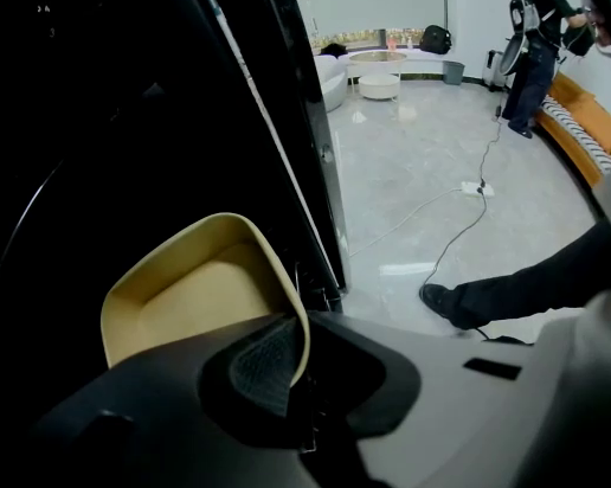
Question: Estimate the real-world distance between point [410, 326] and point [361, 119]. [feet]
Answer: 5.7

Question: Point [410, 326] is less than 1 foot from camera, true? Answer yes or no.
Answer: No

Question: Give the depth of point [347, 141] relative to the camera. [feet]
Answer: 4.4

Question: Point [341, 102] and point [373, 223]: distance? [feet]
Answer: 5.0

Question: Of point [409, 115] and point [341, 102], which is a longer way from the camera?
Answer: point [341, 102]

